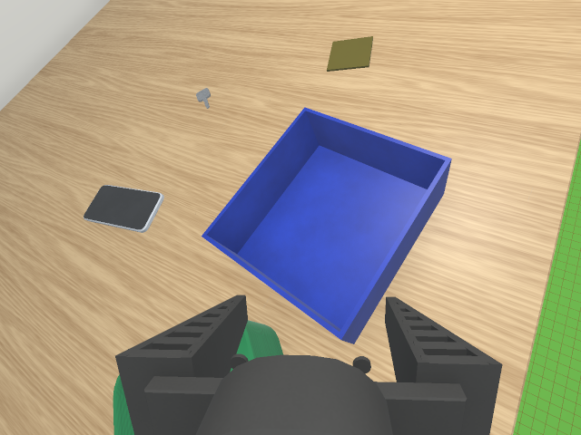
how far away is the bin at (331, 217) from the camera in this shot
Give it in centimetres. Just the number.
38.9
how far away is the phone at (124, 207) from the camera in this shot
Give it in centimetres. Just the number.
52.2
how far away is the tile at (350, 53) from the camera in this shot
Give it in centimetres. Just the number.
51.2
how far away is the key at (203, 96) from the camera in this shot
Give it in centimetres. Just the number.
59.5
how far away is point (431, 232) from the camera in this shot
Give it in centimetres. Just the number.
33.8
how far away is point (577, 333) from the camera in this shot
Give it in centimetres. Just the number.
69.9
